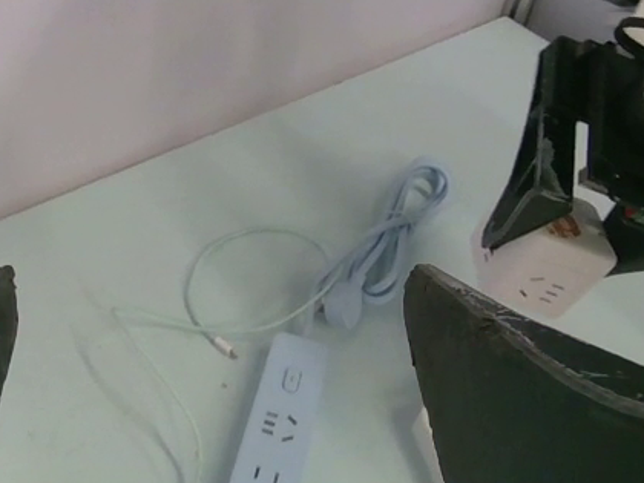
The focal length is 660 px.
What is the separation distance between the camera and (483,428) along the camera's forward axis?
112 millimetres

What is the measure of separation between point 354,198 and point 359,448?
0.243 meters

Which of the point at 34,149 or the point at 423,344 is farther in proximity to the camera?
the point at 34,149

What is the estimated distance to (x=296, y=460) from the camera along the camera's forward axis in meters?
0.450

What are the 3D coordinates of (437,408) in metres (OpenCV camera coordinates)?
(0.021, 0.032, 0.134)

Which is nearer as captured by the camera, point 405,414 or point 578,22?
point 405,414

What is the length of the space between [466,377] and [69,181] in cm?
55.7

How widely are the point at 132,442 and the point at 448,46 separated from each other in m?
0.596

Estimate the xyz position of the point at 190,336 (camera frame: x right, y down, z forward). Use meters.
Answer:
(-0.106, 0.076, 0.526)

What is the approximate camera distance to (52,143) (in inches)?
21.91

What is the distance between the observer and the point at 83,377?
490mm

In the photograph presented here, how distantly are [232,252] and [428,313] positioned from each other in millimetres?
457

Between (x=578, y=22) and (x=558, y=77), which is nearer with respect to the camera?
(x=558, y=77)

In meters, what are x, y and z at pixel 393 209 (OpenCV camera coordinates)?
(0.060, -0.029, 0.605)

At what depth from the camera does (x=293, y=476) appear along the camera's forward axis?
1.453ft

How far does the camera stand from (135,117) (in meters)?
0.599

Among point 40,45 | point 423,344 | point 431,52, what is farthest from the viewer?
point 431,52

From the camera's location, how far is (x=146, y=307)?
536 millimetres

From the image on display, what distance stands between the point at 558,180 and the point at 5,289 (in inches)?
11.81

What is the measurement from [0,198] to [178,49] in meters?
0.212

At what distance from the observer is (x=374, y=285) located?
1.829ft

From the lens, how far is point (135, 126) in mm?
607

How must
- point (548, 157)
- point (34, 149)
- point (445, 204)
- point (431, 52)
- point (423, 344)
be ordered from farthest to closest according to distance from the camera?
point (431, 52) > point (445, 204) > point (34, 149) > point (548, 157) > point (423, 344)
